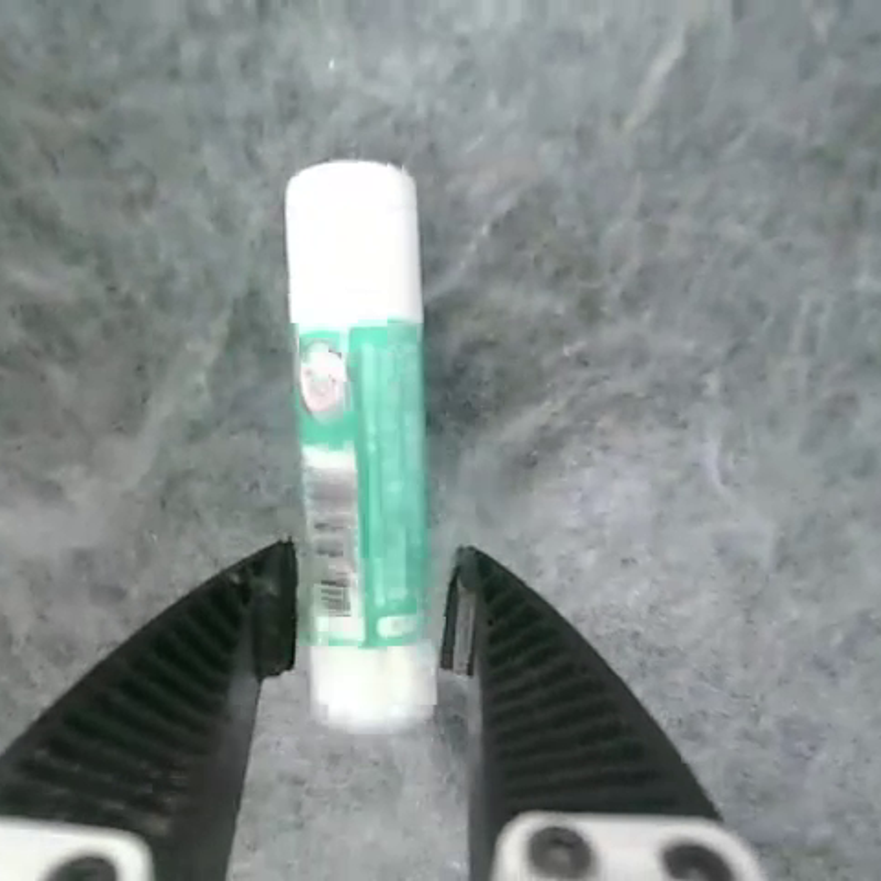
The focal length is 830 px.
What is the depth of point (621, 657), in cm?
17.5
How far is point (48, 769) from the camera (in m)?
0.084
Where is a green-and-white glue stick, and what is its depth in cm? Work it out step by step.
Location: (358, 406)
Edge pixels: (349, 160), (373, 728)
Apparent size = √((373 - 349)² + (728 - 160)²) = 569 px
True size ≈ 8.3 cm
Depth = focal length × true size / apparent size = 830 × 8.3 / 569 = 12.1 cm
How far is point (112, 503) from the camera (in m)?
0.157
